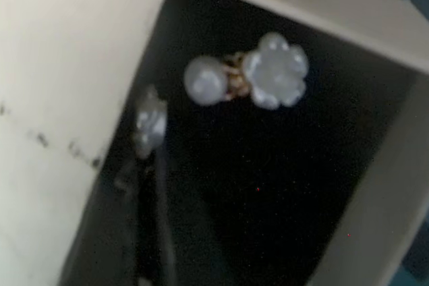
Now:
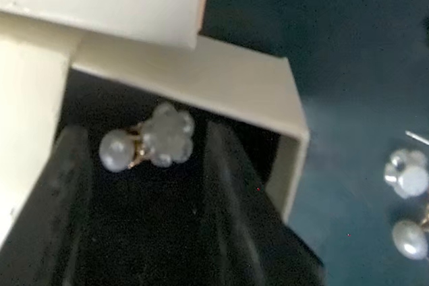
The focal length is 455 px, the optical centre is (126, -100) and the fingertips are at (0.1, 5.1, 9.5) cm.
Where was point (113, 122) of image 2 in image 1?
[199, 49]
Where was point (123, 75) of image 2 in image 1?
out of view
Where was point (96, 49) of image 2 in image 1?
out of view
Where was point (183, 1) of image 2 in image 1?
out of view
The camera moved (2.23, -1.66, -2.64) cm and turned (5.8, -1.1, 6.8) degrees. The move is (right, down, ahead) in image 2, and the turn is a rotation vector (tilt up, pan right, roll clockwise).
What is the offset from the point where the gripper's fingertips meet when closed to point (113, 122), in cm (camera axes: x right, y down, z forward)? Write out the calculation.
Same point in image 1: (199, 49)
Lens distortion: small
Without the rotation = (199, 49) rotated by (-5.8, 1.1, -6.8) degrees = (232, 92)
Disparity in x = 232 − 113 = 119 px
Pixels from centre = 232 − 126 = 106 px
Depth = (focal length × move right − pixels from centre × move ahead) ÷ disparity = (455 × 2.23 − 106 × (-2.64)) ÷ 119 = (1014.65 − (-279.84)) ÷ 119 = 1294.49 ÷ 119 = 10.9 cm
Right of the camera ≈ -0.3 cm
Down from the camera ≈ 4.9 cm
From the fingertips = (right, down, depth) − fingertips = (-0.3, 4.9, 10.9) − (0.1, 5.1, 9.5) = (-0.4, -0.2, 1.4) cm
Is that point where the fingertips would close? maybe
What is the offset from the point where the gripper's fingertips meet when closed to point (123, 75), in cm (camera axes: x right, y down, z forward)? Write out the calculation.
Same point in image 1: out of view, so can't triangulate
Depth by eye ≈ 9.5 cm
Right of the camera ≈ -0.1 cm
Down from the camera ≈ 3.4 cm
From the fingertips = (right, down, depth) − fingertips = (-0.1, 3.4, 9.5) − (0.1, 5.1, 9.5) = (-0.2, -1.7, 0.0) cm
Is that point where the fingertips would close? maybe
